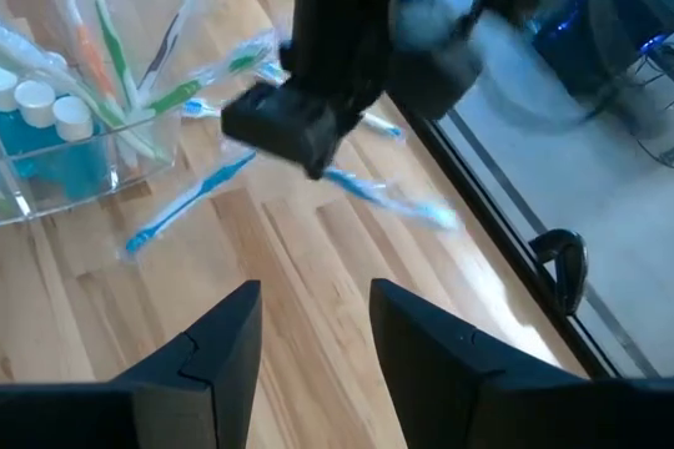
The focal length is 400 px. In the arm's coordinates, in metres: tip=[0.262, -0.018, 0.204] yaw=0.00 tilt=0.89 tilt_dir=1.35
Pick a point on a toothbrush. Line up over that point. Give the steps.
Toothbrush: at (227, 172)
Where the gripper would land: (221, 389)
Gap right in the picture ≈ -0.008 m
Gap up in the picture ≈ 0.193 m
Picture right, in the arm's axes = (cos(yaw), sin(yaw)) = (cos(0.00), sin(0.00)) = (1.000, 0.000)
Picture up, in the arm's axes = (-sin(yaw), cos(yaw)) = (0.000, 1.000)
Move = gap right · picture right + gap up · picture up = -0.008 · (1.000, 0.000) + 0.193 · (0.000, 1.000) = (-0.008, 0.193) m
Target = tip + move = (0.262, -0.018) + (-0.008, 0.193) = (0.254, 0.175) m
Distance to move = √((-0.008)² + 0.193²) = 0.193 m
Lined up already (within 0.02 m)? 0.193 ≥ 0.02, so no
